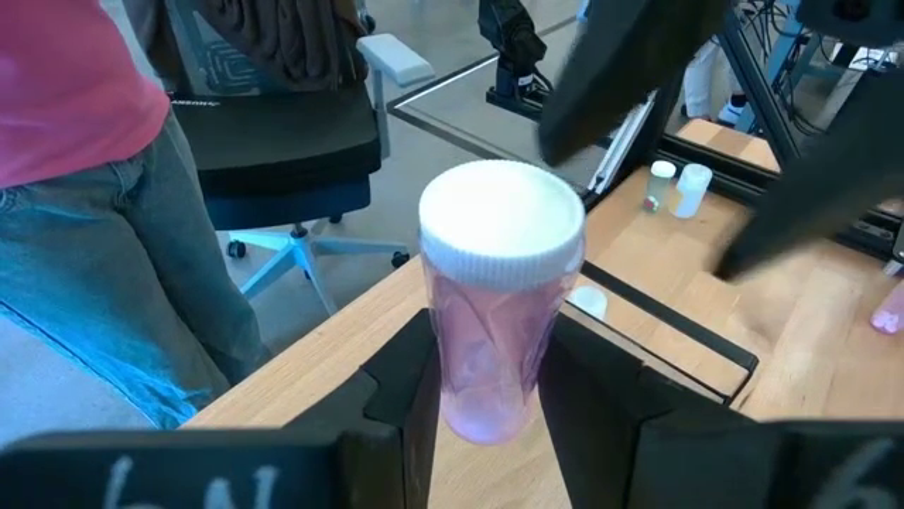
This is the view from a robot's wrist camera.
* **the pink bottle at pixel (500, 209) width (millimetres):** 22
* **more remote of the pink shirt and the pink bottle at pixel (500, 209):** pink shirt
